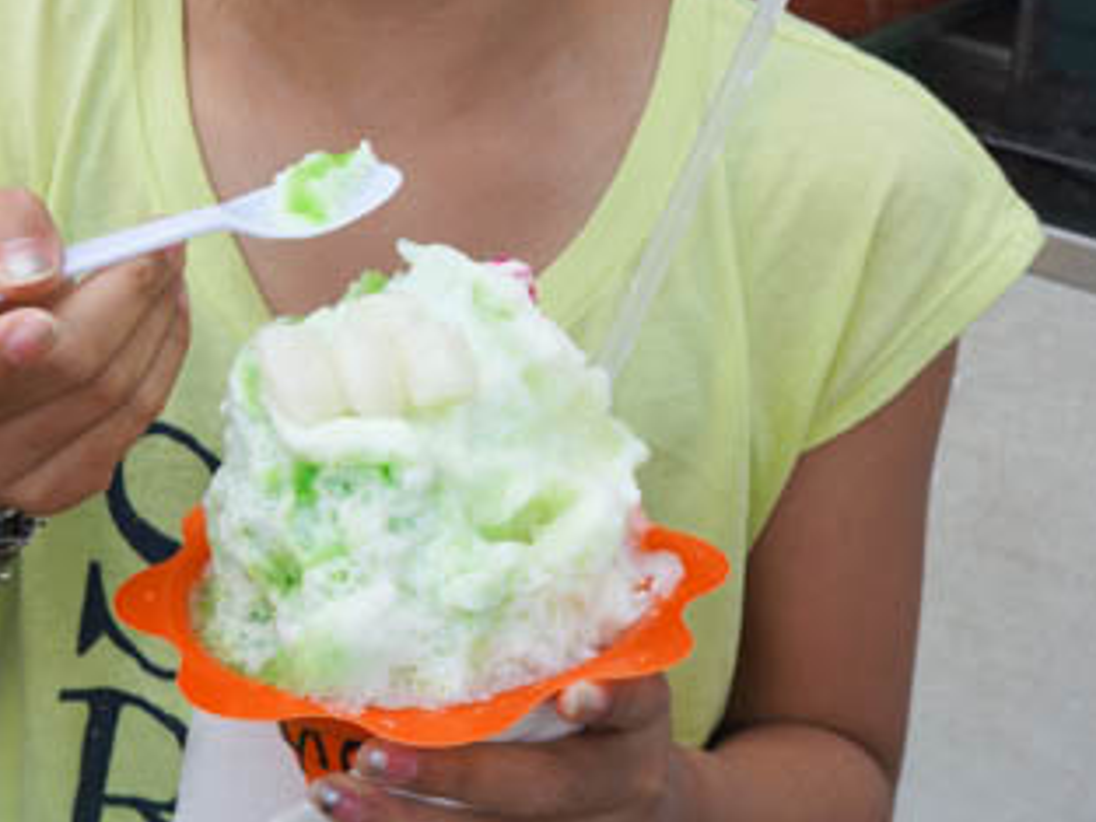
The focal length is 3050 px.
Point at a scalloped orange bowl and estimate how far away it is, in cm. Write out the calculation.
Pixel: (400, 725)
Opposite edges: (120, 620), (688, 648)
Size in pixels = √((688 - 120)² + (648 - 620)²) = 569 px
Physical size ≈ 15.6 cm
Depth = focal length · physical size / size in pixels = 3050 · 15.6 / 569 = 83.6 cm
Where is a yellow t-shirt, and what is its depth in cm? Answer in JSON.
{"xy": [702, 386], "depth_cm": 96.3}
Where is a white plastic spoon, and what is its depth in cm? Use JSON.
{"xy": [169, 232], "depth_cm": 82.7}
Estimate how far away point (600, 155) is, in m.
0.975
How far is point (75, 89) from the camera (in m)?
0.970
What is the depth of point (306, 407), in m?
0.847
